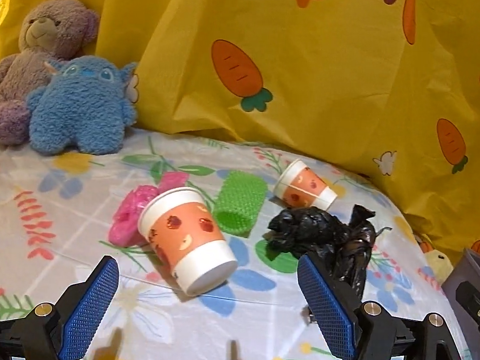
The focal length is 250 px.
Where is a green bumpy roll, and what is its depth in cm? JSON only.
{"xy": [239, 201], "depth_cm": 30.3}
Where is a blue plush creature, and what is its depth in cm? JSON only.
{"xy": [82, 106], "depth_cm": 35.0}
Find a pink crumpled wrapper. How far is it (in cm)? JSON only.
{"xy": [132, 214], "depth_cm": 23.2}
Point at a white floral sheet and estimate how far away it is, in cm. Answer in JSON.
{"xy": [3, 226], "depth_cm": 21.6}
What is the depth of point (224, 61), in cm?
44.1
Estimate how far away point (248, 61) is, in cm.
44.3
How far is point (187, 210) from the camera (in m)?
0.217
